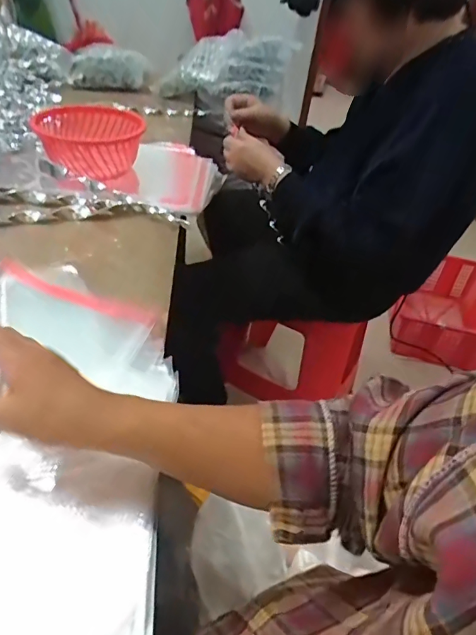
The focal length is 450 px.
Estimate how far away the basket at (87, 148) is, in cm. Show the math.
Edges: (29, 123), (138, 150)
Actual size ≈ 19.7 cm
Size in pixels = √((138 − 29)² + (150 − 123)²) = 112 px
Depth = focal length × actual size ÷ size in pixels = 450 × 19.7 ÷ 112 = 79.2 cm
